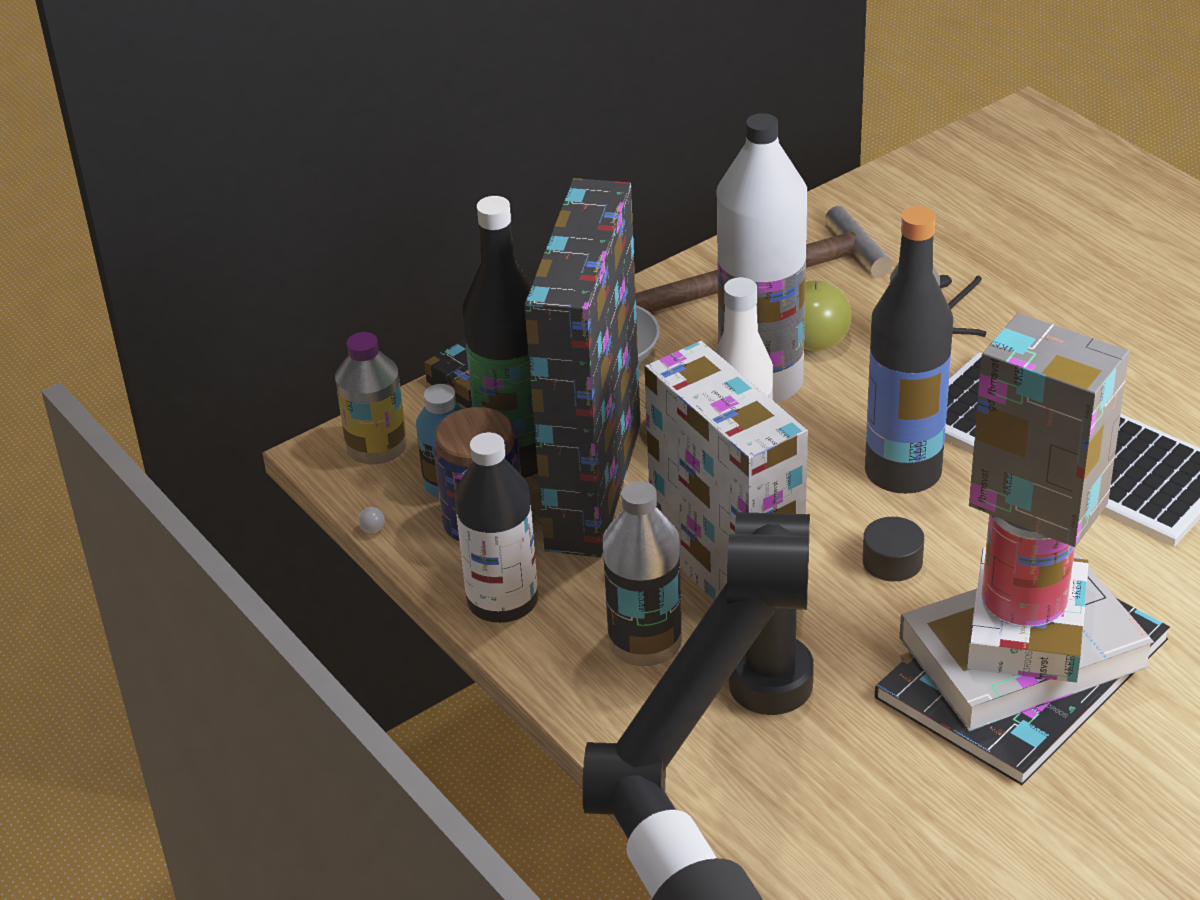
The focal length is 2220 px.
The bottle at column 496, row 534 — depth (m)? Digits only.
1.98

Guess how far the box at column 717, row 455 is from the lens. (in m) Digits only.
1.94

Distance from camera: which is greater, point column 838, row 521 or point column 11, row 757?
point column 11, row 757

